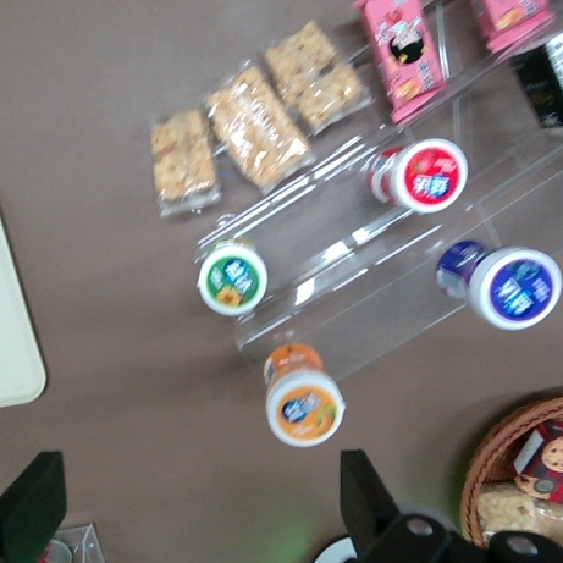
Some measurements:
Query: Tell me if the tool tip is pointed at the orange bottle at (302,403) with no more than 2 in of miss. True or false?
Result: false
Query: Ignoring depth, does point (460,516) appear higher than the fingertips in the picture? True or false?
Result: false
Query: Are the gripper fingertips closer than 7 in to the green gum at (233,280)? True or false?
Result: false
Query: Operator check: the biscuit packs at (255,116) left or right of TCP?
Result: right
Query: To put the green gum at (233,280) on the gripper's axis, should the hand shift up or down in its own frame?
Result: up
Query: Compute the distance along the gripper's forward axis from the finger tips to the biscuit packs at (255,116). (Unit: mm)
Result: 346 mm
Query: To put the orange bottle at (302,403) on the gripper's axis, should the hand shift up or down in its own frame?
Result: down
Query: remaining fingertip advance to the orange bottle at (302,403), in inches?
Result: 7 in
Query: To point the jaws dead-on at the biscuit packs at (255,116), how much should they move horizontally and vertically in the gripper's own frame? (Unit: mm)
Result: 28 mm right; 190 mm up
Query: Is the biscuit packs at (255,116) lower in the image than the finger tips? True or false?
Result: false
